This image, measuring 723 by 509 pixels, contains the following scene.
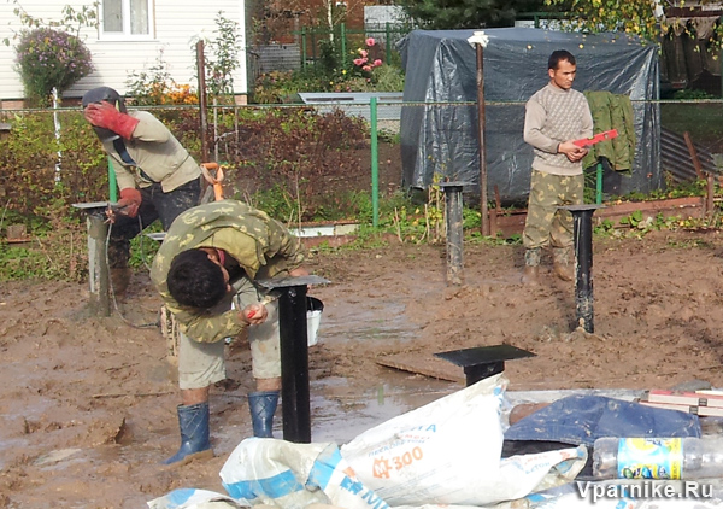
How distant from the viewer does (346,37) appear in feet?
86.9

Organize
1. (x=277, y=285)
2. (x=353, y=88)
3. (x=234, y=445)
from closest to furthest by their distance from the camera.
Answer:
(x=277, y=285)
(x=234, y=445)
(x=353, y=88)

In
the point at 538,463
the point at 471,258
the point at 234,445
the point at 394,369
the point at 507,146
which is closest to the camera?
the point at 538,463

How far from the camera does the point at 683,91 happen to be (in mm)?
23547

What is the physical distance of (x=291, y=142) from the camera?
11.9 meters

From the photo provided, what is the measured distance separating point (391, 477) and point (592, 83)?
10.1 metres

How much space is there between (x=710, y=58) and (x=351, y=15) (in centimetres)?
1136

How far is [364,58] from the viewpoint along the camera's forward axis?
23547mm

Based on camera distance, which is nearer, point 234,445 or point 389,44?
point 234,445

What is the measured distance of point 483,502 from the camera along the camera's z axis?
12.0 ft

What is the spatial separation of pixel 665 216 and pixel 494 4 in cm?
1033

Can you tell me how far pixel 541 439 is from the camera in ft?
13.1

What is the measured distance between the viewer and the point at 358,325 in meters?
8.13

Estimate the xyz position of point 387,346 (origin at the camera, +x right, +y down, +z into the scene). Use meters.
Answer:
(0.18, 0.65, 7.38)

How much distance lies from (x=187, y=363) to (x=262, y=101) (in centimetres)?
1682

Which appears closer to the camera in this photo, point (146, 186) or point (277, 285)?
point (277, 285)

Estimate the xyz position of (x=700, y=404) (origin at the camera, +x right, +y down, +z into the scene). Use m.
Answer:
(1.39, 0.62, 4.28)

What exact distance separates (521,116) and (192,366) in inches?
326

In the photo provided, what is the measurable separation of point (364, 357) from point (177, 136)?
5.88 m

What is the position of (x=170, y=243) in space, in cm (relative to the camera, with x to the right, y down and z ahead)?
(-89, -5, 484)

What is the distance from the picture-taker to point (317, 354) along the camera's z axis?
722cm

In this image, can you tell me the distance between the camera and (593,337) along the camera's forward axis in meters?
7.04

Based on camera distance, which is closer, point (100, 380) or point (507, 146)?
point (100, 380)
